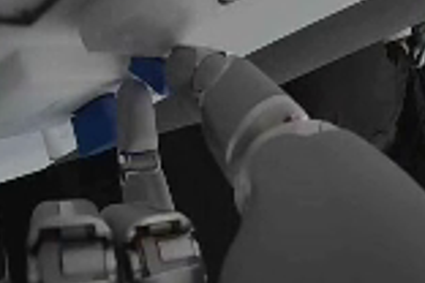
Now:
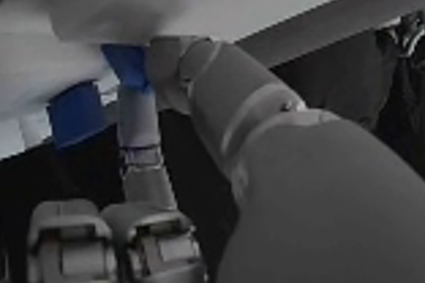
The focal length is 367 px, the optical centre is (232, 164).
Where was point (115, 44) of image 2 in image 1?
[138, 56]
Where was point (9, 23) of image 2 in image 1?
[40, 36]
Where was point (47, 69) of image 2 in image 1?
[74, 81]
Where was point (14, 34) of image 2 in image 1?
[45, 47]
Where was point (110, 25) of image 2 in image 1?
[133, 38]
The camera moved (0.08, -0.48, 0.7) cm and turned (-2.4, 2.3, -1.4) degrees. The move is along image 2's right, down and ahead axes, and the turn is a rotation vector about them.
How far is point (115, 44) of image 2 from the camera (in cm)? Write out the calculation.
Match in image 1: (138, 56)
Lens distortion: too large to triangulate
Depth by eye: about 11.6 cm
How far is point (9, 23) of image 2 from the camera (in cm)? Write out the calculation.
Match in image 1: (40, 36)
Lens distortion: too large to triangulate
Depth by eye: about 7.7 cm
